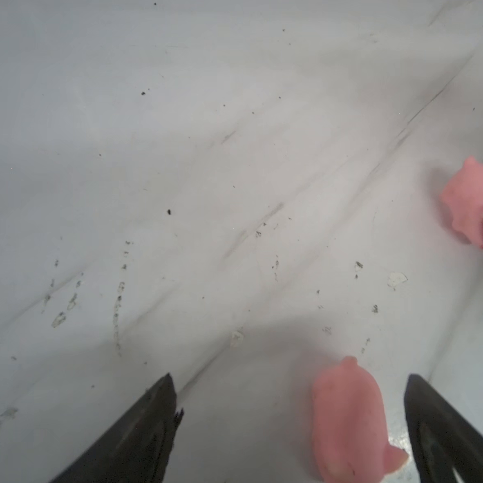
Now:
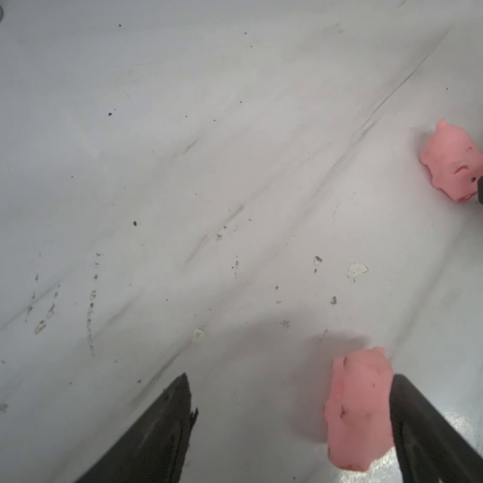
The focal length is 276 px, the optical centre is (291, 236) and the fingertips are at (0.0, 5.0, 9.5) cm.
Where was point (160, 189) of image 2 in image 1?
[197, 178]
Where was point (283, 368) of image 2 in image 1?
[325, 378]
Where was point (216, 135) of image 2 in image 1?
[254, 128]
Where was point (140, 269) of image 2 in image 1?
[174, 261]
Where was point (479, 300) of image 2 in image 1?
out of view
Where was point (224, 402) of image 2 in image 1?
[263, 412]
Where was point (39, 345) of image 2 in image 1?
[57, 340]
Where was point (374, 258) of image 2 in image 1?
[413, 269]
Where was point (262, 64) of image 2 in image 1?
[299, 62]
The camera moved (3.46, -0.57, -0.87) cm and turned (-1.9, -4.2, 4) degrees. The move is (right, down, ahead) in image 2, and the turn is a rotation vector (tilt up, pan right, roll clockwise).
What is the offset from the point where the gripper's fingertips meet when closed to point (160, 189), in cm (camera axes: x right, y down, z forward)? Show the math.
Match in image 1: (197, 178)
Lens distortion: small
With the camera's turn undone = (197, 178) rotated by (1.9, 4.2, -4) degrees = (214, 176)
Disparity in x = 214 − 160 = 54 px
Pixels from centre = 214 − 291 = -77 px
Depth = (focal length × move right − pixels from centre × move ahead) ÷ disparity = (276 × 3.46 − (-77) × (-0.87)) ÷ 54 = (954.96 − 66.99) ÷ 54 = 887.97 ÷ 54 = 16.4 cm
Right of the camera ≈ -7.8 cm
Down from the camera ≈ -2.6 cm
Offset = (right, down, depth) − fingertips = (-7.8, -2.6, 16.4) − (0.0, 5.0, 9.5) = (-7.8, -7.6, 6.9) cm
Between the fingers? no
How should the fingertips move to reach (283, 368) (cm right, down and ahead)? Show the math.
Match in image 1: (325, 378)
Lens distortion: small
With the camera's turn undone = (325, 378) rotated by (1.9, 4.2, -4) degrees = (355, 365)
Disparity in x = 355 − 283 = 72 px
Pixels from centre = 355 − 291 = 64 px
Depth = (focal length × move right − pixels from centre × move ahead) ÷ disparity = (276 × 3.46 − 64 × (-0.87)) ÷ 72 = (954.96 − (-55.68)) ÷ 72 = 1010.64 ÷ 72 = 14.0 cm
Right of the camera ≈ -0.4 cm
Down from the camera ≈ 6.3 cm
Offset = (right, down, depth) − fingertips = (-0.4, 6.3, 14.0) − (0.0, 5.0, 9.5) = (-0.4, 1.3, 4.5) cm
Between the fingers? no
